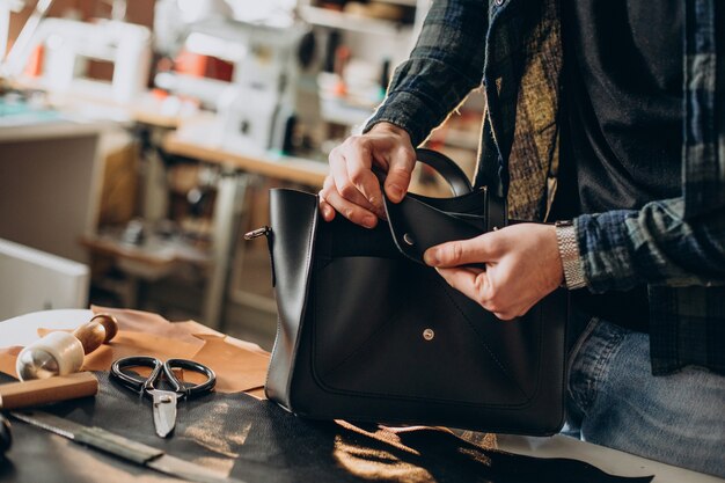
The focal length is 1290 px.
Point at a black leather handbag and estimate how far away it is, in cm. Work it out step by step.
Position in the image: (405, 321)
Edge pixels: (253, 235), (563, 400)
Span in pixels = sqrt((563 - 253)**2 + (400 - 235)**2) = 351 px
Real span ~ 37.8 cm
Distance from the camera = focal length * real span / span in pixels = 1290 * 37.8 / 351 = 138.9 cm
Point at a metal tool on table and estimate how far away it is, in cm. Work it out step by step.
Position in the image: (158, 380)
Edge pixels: (111, 372), (210, 392)
Span in pixels = sqrt((210 - 111)**2 + (392 - 372)**2) = 101 px
Real span ~ 10.8 cm
Distance from the camera = focal length * real span / span in pixels = 1290 * 10.8 / 101 = 137.9 cm
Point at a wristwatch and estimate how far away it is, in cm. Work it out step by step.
Position in the image: (570, 254)
Edge pixels: (563, 221), (576, 287)
Span in pixels = sqrt((576 - 563)**2 + (287 - 221)**2) = 67 px
Real span ~ 7.2 cm
Distance from the camera = focal length * real span / span in pixels = 1290 * 7.2 / 67 = 138.6 cm
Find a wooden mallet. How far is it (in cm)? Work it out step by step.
Position in the image: (64, 349)
Edge pixels: (17, 373), (117, 322)
Span in pixels = sqrt((117 - 17)**2 + (373 - 322)**2) = 112 px
Real span ~ 11.7 cm
Distance from the camera = focal length * real span / span in pixels = 1290 * 11.7 / 112 = 134.8 cm
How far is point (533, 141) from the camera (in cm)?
158.3
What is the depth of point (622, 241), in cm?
136.2
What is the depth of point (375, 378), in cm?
137.8
